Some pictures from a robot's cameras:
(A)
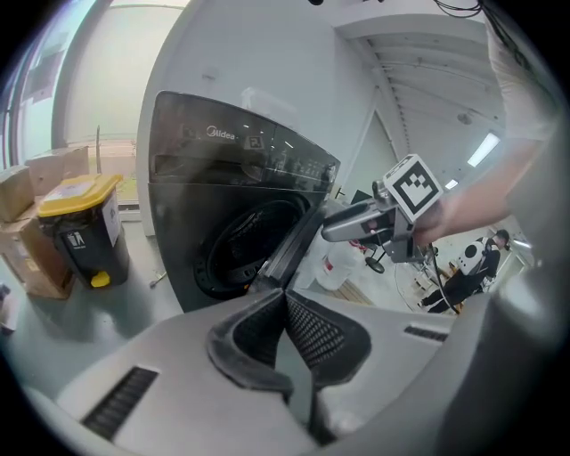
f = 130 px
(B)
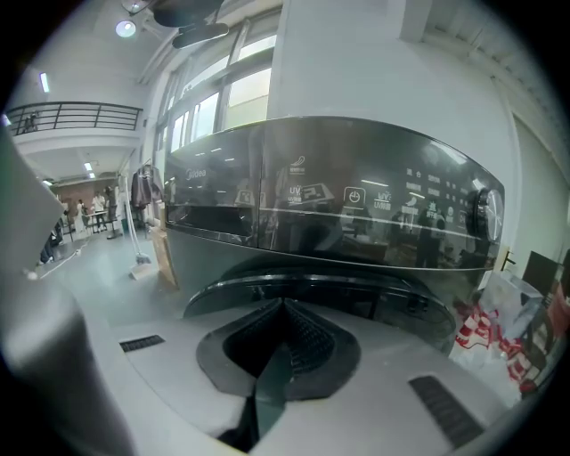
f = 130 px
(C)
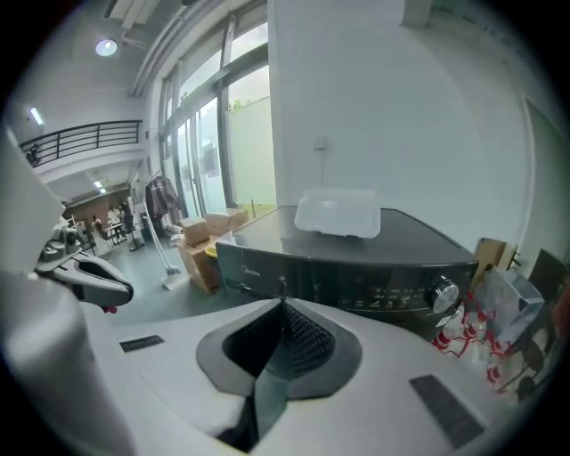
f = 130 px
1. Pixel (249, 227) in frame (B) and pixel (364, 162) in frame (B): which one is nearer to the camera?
pixel (364, 162) in frame (B)
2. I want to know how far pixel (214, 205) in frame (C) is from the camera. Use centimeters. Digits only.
208.4
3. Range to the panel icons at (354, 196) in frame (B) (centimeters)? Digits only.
10.9
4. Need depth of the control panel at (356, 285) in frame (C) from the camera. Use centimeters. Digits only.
19.6
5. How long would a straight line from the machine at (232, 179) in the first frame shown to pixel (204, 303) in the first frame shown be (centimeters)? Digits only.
43.7
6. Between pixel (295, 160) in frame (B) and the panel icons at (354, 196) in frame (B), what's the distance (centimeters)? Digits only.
6.3
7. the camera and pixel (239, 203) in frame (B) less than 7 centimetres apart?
No
